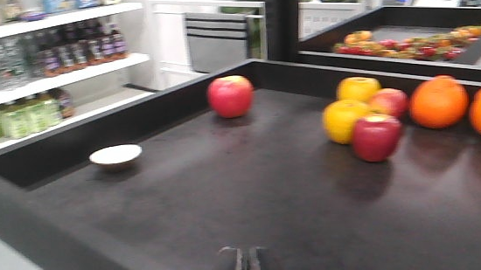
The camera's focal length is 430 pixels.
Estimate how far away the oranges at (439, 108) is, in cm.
79.4
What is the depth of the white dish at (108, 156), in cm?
76.1
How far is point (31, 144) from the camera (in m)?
0.721
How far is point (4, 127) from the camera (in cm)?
244.3
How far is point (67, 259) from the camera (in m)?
0.505
